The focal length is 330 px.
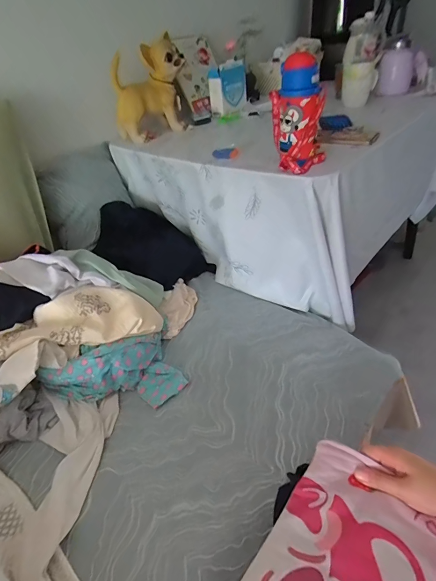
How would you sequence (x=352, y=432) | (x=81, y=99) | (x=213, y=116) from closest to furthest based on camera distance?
(x=352, y=432) < (x=81, y=99) < (x=213, y=116)

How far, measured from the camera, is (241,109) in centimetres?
118.1

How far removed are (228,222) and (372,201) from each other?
2.380ft

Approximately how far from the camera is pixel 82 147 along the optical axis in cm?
101.2

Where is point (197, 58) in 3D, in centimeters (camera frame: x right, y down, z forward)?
(-7.2, -80.2, 115.3)

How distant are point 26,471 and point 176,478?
284 millimetres

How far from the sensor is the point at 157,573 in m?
0.465

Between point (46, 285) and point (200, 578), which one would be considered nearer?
point (200, 578)

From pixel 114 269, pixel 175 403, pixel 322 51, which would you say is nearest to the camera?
pixel 175 403

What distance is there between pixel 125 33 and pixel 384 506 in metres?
1.126

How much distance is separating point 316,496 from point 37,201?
89.3cm

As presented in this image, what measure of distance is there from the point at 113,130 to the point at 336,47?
0.900 meters

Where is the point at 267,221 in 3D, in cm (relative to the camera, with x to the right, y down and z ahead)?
(11.3, -15.5, 75.4)

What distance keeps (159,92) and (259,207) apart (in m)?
0.578

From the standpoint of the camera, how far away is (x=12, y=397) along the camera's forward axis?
596 mm

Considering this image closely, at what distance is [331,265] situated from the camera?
76.5 centimetres

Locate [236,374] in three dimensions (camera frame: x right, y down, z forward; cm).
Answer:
(3.8, 17.7, 70.6)

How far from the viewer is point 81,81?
0.921 meters

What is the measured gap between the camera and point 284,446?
579mm

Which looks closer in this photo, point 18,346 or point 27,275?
point 18,346

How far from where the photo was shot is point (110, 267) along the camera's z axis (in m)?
0.778

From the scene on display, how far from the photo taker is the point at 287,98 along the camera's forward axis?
2.040 feet

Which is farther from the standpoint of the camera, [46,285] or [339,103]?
[339,103]
